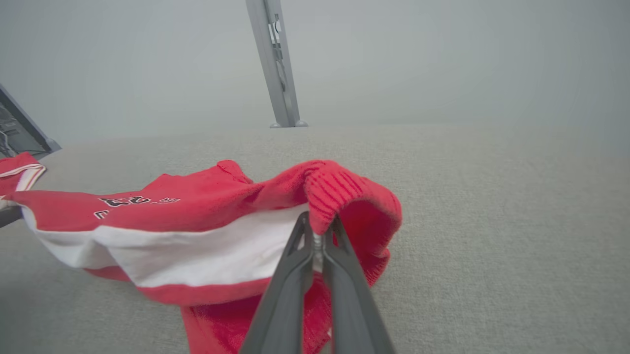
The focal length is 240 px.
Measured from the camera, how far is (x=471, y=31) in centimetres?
49.1

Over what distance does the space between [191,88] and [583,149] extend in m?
0.838

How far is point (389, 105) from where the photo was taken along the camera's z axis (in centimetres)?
63.4

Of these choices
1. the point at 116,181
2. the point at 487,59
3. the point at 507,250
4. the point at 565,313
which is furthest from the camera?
the point at 487,59

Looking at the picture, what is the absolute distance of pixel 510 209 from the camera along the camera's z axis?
23.1 centimetres

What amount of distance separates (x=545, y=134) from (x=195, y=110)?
818 millimetres

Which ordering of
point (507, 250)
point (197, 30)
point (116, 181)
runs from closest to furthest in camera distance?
point (507, 250)
point (116, 181)
point (197, 30)

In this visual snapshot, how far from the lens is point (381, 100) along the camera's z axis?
0.629 m

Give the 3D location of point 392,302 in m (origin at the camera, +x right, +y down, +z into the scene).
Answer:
(0.059, 0.080, 0.180)

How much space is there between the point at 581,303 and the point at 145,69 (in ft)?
3.089

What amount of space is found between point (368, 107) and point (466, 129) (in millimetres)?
334

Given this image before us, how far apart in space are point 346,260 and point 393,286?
134 millimetres

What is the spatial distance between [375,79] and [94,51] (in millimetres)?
777

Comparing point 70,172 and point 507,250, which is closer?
point 507,250

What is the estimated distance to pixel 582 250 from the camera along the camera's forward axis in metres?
0.192

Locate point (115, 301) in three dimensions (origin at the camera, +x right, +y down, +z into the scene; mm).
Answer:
(-175, 92, 208)

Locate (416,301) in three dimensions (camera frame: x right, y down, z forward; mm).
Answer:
(76, 78, 179)

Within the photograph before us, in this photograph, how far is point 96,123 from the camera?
0.830 m

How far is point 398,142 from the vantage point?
0.342 metres

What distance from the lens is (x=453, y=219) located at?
0.229 m

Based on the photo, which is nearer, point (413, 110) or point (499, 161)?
point (499, 161)

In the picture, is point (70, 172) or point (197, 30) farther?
point (197, 30)

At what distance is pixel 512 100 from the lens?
1.844 feet
